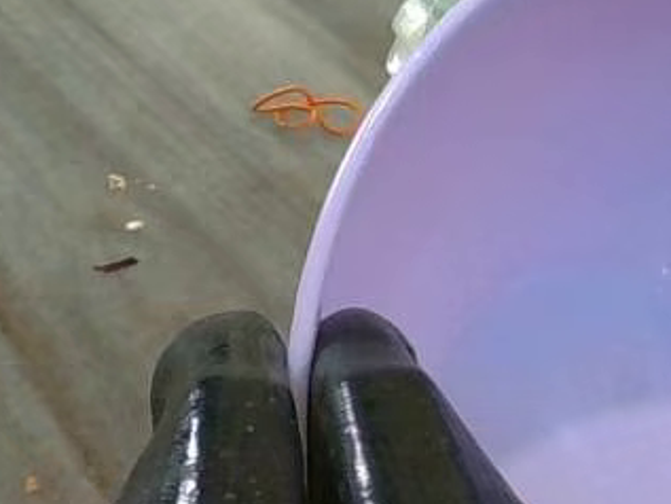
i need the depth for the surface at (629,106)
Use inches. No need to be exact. 5
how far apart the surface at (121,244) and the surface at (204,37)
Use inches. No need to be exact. 5
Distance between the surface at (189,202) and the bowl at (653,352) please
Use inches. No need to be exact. 5
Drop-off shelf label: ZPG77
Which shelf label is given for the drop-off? Shelf ZPG77
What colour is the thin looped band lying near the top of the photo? The looped band is orange.
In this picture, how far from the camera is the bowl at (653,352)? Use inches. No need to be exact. 6
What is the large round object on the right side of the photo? Bowl
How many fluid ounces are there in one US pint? There are 16 fluid ounces in one US pint.
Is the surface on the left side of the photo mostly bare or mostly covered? Bare
